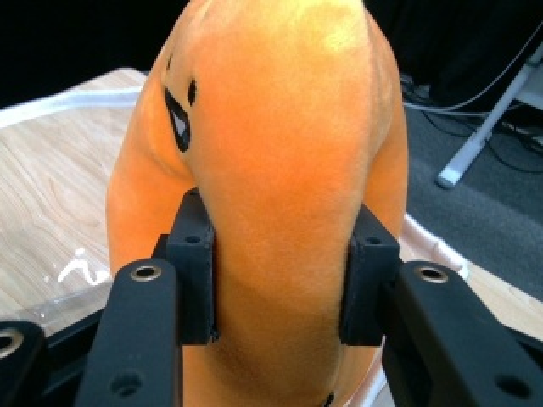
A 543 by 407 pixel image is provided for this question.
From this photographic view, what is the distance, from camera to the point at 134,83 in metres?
0.561

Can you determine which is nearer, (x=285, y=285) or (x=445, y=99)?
(x=285, y=285)

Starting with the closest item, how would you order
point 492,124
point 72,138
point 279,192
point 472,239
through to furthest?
point 279,192 < point 72,138 < point 472,239 < point 492,124

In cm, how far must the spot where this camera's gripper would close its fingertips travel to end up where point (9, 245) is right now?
35.0

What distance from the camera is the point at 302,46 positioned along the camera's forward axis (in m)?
0.069

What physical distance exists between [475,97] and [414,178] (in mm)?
588

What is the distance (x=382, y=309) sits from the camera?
0.258ft

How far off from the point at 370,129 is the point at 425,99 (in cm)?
204.6

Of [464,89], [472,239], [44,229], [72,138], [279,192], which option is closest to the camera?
[279,192]

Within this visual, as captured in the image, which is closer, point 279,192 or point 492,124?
point 279,192

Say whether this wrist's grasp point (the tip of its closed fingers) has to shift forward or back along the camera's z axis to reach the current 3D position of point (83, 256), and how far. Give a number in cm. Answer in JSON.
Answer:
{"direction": "forward", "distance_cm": 23.6}

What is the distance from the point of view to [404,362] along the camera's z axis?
0.072 meters

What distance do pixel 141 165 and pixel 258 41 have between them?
0.065 metres

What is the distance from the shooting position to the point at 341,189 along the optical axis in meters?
0.074

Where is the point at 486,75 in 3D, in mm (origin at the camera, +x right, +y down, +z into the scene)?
(938, -564, 1707)

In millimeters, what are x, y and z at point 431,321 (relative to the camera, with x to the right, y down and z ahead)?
(26, 19, 62)

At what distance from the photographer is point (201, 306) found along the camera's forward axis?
7.9 centimetres

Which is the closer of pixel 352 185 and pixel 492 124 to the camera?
pixel 352 185

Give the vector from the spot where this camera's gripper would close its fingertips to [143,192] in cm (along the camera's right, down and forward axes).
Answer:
(-4.2, -1.0, 0.9)

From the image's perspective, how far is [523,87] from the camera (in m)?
1.506

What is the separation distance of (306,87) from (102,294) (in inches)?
12.64

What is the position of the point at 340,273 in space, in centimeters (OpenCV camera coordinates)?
(1.4, 1.5, 8.0)

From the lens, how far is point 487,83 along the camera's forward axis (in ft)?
5.623

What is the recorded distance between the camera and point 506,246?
1.332 m

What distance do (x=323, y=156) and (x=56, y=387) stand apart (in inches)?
2.42

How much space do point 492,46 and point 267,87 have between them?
1.943 meters

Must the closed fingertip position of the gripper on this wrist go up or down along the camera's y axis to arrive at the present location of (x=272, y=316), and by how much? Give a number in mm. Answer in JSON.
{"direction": "down", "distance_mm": 18}
